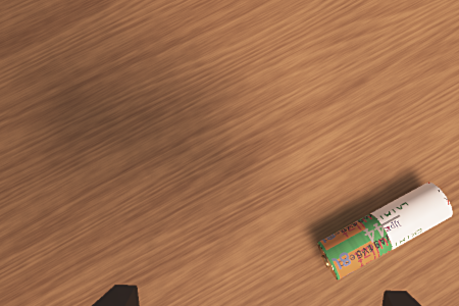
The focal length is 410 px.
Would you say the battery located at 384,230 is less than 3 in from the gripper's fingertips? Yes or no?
no
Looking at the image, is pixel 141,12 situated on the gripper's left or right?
left
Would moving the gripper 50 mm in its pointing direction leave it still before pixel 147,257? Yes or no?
yes
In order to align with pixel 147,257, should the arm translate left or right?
left
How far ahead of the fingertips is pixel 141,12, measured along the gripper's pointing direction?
approx. 15.1 cm
